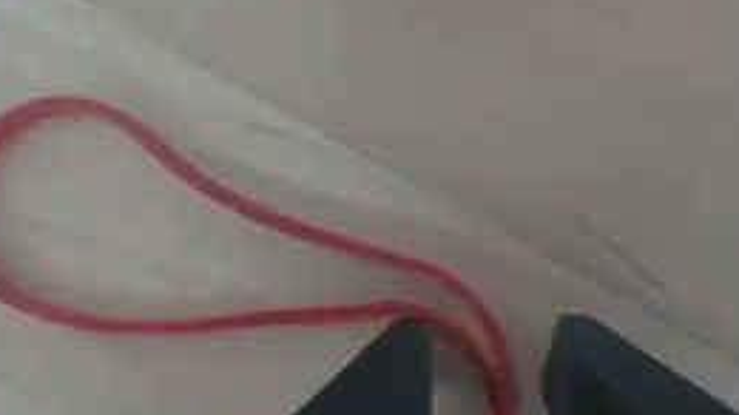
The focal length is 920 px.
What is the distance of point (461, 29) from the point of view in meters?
0.104

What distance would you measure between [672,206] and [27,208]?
74 mm

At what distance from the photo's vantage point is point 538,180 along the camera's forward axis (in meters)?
0.102

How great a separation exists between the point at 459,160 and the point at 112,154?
0.131 feet

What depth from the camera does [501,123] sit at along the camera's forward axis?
0.337ft

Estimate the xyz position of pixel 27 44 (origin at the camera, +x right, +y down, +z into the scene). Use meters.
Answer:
(-0.040, -0.019, 0.110)

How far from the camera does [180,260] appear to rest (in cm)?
10.7

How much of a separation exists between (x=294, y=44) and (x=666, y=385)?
0.055 m

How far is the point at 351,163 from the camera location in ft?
0.344

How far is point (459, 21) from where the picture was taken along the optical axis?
0.340 ft

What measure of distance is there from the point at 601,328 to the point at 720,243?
1.6 centimetres

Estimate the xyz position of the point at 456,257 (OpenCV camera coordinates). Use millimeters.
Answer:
(10, 6, 103)

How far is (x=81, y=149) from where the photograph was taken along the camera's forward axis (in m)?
0.109

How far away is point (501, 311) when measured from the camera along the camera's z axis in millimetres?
102
